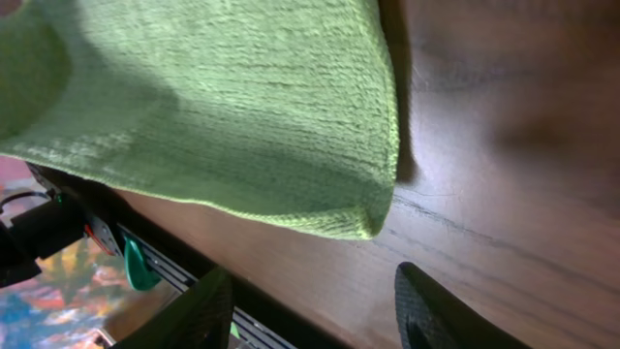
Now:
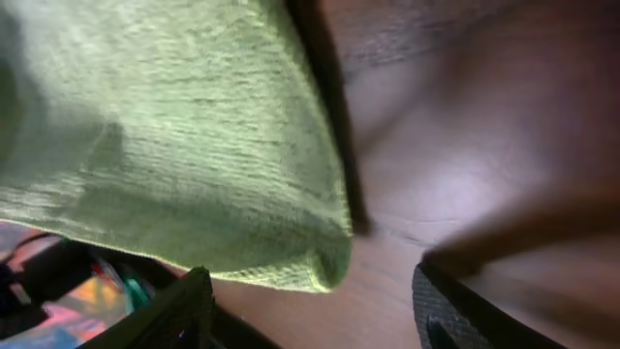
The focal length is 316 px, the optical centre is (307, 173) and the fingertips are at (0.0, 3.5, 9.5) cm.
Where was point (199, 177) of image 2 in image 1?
[251, 148]
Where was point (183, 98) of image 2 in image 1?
[257, 80]
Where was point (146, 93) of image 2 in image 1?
[216, 73]
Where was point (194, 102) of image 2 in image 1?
[268, 84]
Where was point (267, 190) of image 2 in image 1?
[321, 161]
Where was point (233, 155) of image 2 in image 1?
[294, 131]
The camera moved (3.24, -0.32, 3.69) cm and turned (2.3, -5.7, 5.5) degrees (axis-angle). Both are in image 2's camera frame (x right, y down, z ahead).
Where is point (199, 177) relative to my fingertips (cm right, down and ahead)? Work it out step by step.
Same point in image 1: (251, 148)
Lens distortion: small
With the camera's turn undone = (251, 148) rotated by (-2.3, 5.7, -5.5) degrees = (282, 165)
Shift in x = 282 - 199 = 83 px
Pixels from centre = 282 - 307 = -25 px
Depth = (focal length * move right - pixels from centre * move ahead) / shift = (316 * 3.24 - (-25) * 3.69) / 83 = (1023.84 - (-92.25)) / 83 = 1116.09 / 83 = 13.4 cm
Right of the camera = (x - centre x) * depth / focal length = (199 - 307) * 13.4 / 316 = -4.6 cm
Down from the camera = (y - centre y) * depth / focal length = (177 - 173) * 13.4 / 316 = 0.2 cm
From the fingertips = (right, down, depth) - fingertips = (-4.6, 0.2, 13.4) - (0.0, 3.5, 9.5) = (-4.6, -3.3, 3.9) cm
Between the fingers? no
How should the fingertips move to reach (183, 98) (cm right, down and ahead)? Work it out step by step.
Same point in image 1: (257, 80)
Lens distortion: small
With the camera's turn undone = (257, 80) rotated by (-2.3, 5.7, -5.5) degrees = (281, 98)
Shift in x = 281 - 183 = 98 px
Pixels from centre = 281 - 307 = -26 px
Depth = (focal length * move right - pixels from centre * move ahead) / shift = (316 * 3.24 - (-26) * 3.69) / 98 = (1023.84 - (-95.94)) / 98 = 1119.78 / 98 = 11.4 cm
Right of the camera = (x - centre x) * depth / focal length = (183 - 307) * 11.4 / 316 = -4.5 cm
Down from the camera = (y - centre y) * depth / focal length = (98 - 173) * 11.4 / 316 = -2.7 cm
From the fingertips = (right, down, depth) - fingertips = (-4.5, -2.7, 11.4) - (0.0, 3.5, 9.5) = (-4.5, -6.2, 1.9) cm
Between the fingers? no
